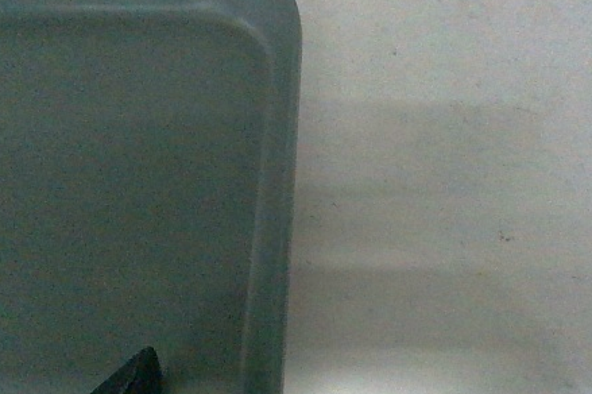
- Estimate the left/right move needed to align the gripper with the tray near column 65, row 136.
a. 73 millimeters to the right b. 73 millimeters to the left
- b
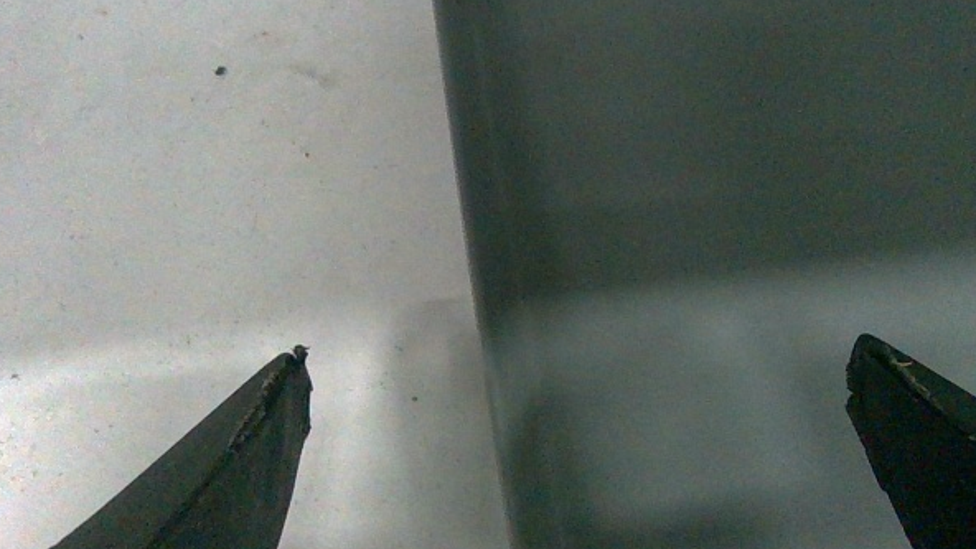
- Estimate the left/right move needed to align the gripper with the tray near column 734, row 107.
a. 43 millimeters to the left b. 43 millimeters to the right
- b
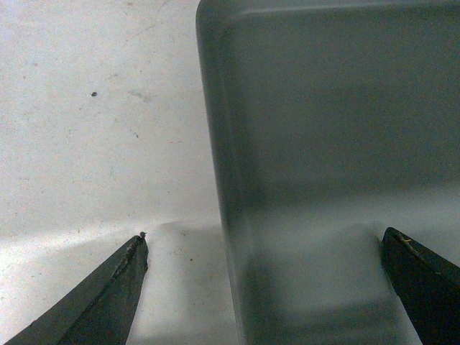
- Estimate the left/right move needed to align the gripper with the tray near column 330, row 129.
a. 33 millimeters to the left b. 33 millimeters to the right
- b
